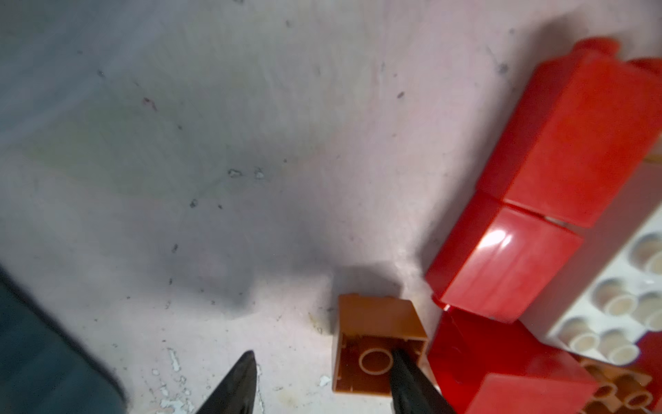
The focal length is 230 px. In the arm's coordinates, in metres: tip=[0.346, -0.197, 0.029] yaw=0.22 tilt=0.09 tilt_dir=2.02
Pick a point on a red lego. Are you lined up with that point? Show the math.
Red lego: at (504, 252)
Where the gripper would land: (324, 322)
Error right in the image ≈ 0.061 m
Error up in the image ≈ 0.044 m
Image right, in the arm's axes = (cos(yaw), sin(yaw)) = (cos(0.22), sin(0.22)) = (0.976, 0.218)
Image up, in the arm's axes = (-sin(yaw), cos(yaw)) = (-0.218, 0.976)
Move = error right · image right + error up · image up = 0.061 · (0.976, 0.218) + 0.044 · (-0.218, 0.976) = (0.050, 0.056) m
Goal = tip + move = (0.346, -0.197) + (0.050, 0.056) = (0.396, -0.141) m
Length of the move = √(0.050² + 0.056²) = 0.075 m
Lined up (within 0.02 m)? 0.075 ≥ 0.02, so no
